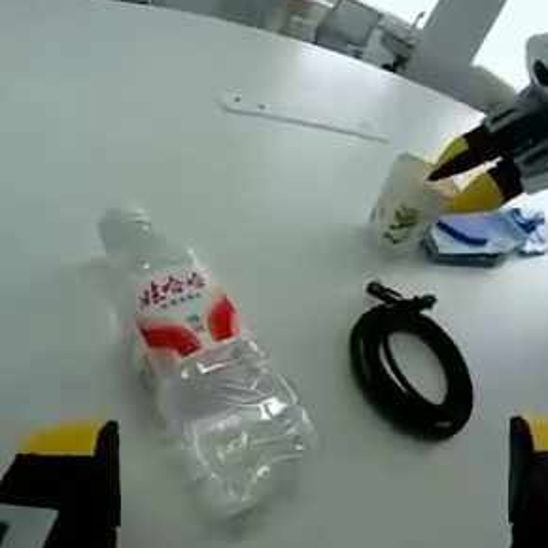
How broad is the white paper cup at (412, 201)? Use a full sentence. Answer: The width across the white paper cup at (412, 201) works out to 2.2 in.
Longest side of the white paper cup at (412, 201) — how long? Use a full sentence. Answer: The real-world length of the white paper cup at (412, 201) comes to approximately 3.2 in.
